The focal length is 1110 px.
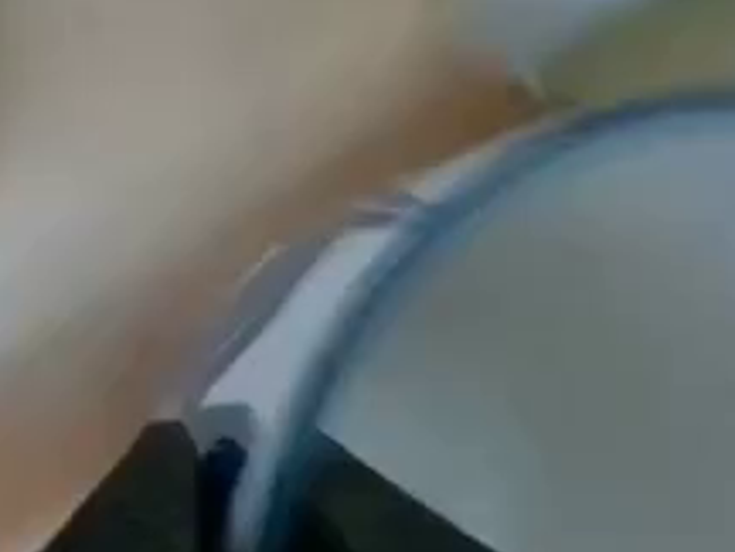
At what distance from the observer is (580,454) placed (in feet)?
0.451

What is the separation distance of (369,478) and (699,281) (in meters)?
0.060

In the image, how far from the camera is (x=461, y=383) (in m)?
0.130

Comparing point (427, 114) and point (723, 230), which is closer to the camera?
point (723, 230)

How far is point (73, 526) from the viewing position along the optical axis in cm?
8.0

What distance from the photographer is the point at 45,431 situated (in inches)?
7.58

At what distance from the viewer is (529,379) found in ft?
0.439

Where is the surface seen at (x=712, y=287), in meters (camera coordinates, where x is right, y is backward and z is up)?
(0.039, -0.138, -0.001)

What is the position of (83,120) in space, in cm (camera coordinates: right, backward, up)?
(-5.5, -20.6, 3.0)

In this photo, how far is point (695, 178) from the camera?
0.133 meters

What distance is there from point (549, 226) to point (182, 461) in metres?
0.054

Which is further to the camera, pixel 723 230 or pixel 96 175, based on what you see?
pixel 96 175

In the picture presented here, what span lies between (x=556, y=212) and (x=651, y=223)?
12mm

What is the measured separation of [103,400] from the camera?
0.649 feet

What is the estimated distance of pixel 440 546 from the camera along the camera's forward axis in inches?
3.17

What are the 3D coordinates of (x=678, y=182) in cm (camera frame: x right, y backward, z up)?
(3.4, -13.3, 1.0)

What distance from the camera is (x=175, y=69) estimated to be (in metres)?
0.216

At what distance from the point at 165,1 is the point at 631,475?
5.17 inches

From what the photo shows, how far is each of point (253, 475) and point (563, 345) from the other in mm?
51

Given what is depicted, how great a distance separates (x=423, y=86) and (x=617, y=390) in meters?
0.115
